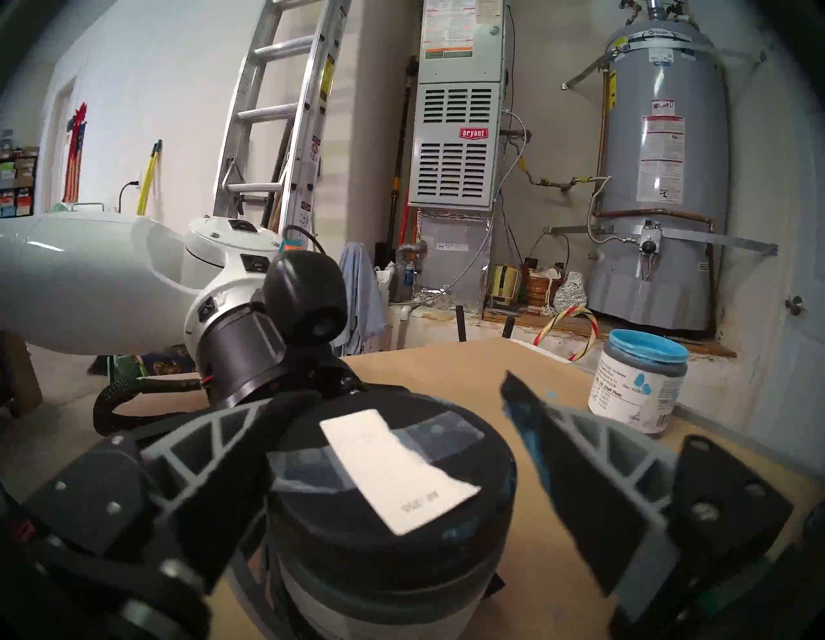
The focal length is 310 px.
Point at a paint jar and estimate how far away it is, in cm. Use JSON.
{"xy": [643, 367], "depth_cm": 22.8}
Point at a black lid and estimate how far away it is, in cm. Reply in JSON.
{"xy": [333, 534], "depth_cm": 6.4}
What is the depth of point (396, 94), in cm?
164.7
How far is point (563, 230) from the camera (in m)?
1.684
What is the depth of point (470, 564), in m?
0.067
